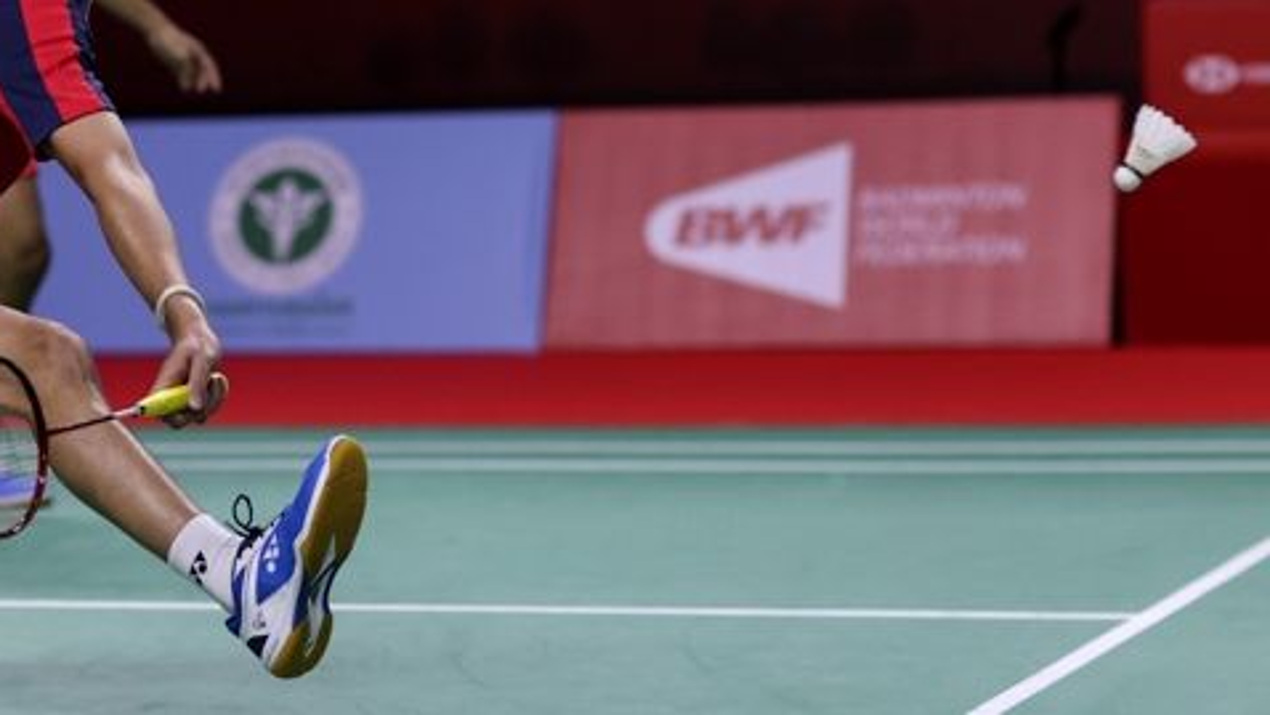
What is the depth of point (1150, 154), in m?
7.86
